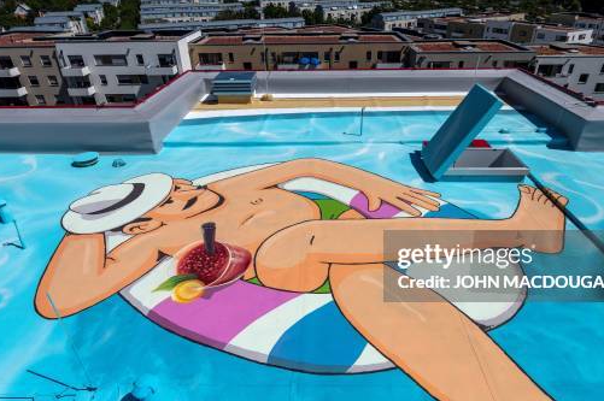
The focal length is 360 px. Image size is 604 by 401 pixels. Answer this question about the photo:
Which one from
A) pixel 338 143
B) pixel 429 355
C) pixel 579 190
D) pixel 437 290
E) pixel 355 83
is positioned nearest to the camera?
pixel 429 355

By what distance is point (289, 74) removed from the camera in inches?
1007

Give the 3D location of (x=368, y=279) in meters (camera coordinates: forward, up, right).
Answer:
(10.95, -2.38, 2.00)

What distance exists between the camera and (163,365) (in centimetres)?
911

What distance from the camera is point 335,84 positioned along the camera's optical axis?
25.5 m

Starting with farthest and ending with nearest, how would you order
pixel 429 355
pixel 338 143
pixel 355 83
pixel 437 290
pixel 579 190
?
pixel 355 83
pixel 338 143
pixel 579 190
pixel 437 290
pixel 429 355

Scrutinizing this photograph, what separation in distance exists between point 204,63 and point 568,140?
50.7m

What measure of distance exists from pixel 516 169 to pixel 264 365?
1329 cm

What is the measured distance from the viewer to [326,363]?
8.87 metres

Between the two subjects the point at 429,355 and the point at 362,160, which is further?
the point at 362,160

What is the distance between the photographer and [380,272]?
11.2m

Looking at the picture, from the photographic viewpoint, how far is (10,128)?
1828 cm

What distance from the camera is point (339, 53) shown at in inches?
2078

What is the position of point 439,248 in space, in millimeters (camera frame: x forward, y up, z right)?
(11954, -1594, 4574)

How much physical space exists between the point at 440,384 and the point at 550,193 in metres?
10.6

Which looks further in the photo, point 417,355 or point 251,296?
point 251,296

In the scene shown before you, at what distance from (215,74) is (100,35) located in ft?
159

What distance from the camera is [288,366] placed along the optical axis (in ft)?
29.1

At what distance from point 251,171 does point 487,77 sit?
19.4 meters

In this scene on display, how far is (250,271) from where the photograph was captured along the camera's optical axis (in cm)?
1144

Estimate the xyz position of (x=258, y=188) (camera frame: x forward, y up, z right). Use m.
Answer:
(15.57, 0.53, -1.84)

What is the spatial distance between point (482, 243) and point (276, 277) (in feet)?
23.3

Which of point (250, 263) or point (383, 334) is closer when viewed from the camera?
point (383, 334)
